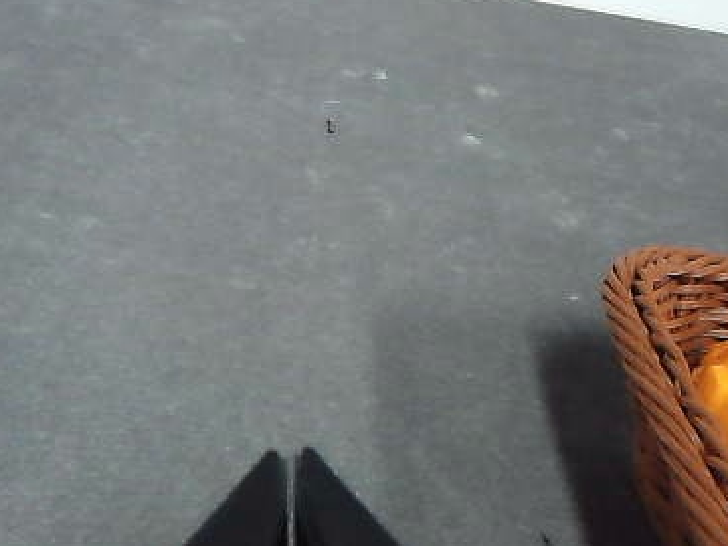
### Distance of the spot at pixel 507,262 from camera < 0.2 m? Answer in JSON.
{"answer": false}

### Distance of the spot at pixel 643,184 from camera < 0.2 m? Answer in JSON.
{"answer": false}

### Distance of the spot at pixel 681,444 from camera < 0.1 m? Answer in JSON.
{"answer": false}

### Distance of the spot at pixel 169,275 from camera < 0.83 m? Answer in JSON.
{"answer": true}

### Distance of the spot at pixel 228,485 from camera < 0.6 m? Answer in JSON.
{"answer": true}

